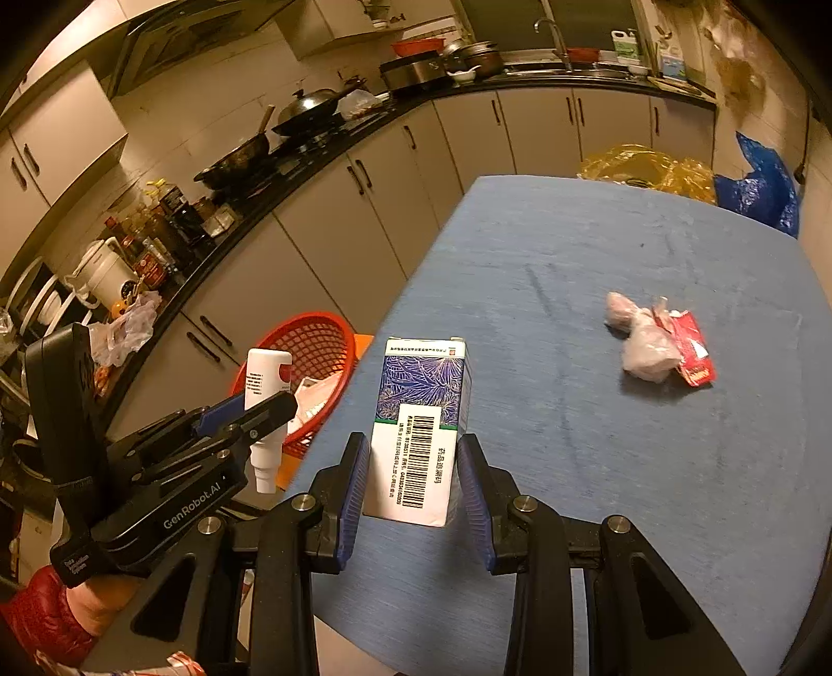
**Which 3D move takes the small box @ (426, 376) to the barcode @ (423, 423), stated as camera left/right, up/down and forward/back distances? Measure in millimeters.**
left 1, down 17, back 4

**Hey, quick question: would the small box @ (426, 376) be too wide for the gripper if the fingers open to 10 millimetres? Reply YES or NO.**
YES.

